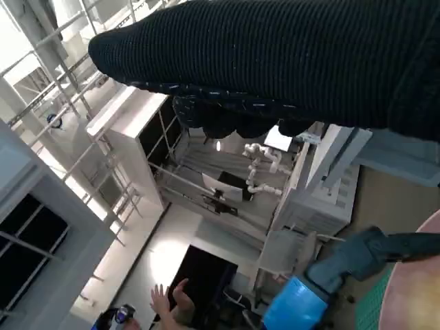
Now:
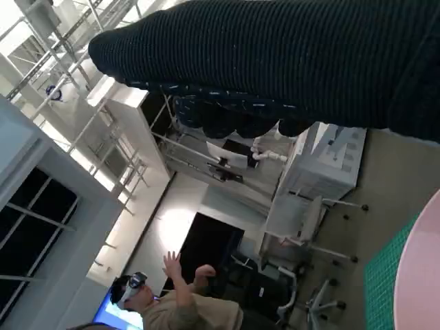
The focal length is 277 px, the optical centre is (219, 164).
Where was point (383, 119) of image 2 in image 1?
on the gripper
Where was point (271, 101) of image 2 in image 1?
on the gripper
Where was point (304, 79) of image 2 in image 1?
on the gripper
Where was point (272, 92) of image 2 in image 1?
on the gripper
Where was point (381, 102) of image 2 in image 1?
on the gripper
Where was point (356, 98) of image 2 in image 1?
on the gripper
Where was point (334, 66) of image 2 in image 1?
on the gripper
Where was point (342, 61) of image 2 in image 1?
on the gripper
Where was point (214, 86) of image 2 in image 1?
on the gripper
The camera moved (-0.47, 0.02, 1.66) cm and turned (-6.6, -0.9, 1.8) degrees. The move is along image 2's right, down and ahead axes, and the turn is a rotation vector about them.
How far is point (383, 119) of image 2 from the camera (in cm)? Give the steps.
Same point in image 1: it moves with the camera, so can't triangulate
Depth by eye ≈ 6.9 cm
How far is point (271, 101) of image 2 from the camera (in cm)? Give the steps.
Same point in image 1: it moves with the camera, so can't triangulate
Depth by eye ≈ 7.9 cm
